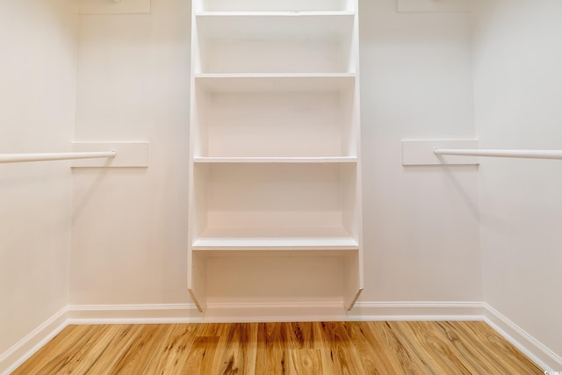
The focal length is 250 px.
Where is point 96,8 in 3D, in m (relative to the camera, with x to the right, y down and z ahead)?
(-1.07, -1.04, 1.45)

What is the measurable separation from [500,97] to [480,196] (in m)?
0.53

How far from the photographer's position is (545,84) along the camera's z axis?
1.07 m

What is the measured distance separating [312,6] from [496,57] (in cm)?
103

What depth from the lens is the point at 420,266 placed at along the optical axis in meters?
1.45

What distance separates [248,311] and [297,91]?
129 centimetres

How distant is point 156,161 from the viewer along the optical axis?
1439 millimetres

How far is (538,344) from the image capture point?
3.58 ft

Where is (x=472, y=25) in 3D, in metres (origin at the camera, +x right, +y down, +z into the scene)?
(1.12, -0.95, 1.46)

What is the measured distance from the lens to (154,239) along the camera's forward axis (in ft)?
4.69

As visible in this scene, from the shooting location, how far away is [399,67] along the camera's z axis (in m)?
1.48

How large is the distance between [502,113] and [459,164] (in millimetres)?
311

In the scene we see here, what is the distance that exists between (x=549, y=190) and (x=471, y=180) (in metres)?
0.39

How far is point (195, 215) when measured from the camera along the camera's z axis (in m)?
1.21

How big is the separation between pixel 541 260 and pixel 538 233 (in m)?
0.12

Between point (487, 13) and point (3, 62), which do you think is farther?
point (487, 13)

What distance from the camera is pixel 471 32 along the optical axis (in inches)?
57.9

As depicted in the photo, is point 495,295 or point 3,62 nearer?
point 3,62

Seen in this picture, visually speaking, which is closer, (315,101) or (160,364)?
(160,364)

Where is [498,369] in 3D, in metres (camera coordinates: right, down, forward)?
(0.92, 0.77, 1.06)

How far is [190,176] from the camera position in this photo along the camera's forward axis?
118cm
